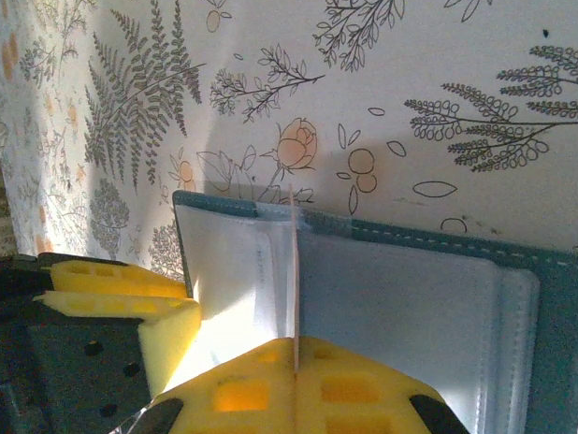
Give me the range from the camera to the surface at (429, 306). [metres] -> about 0.094 m
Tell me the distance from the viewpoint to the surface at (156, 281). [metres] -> about 0.180 m
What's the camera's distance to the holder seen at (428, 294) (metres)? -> about 0.093 m
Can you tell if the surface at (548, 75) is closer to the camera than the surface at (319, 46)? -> yes
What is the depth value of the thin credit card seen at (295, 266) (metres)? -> about 0.121 m
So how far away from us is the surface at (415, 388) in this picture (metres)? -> about 0.065 m
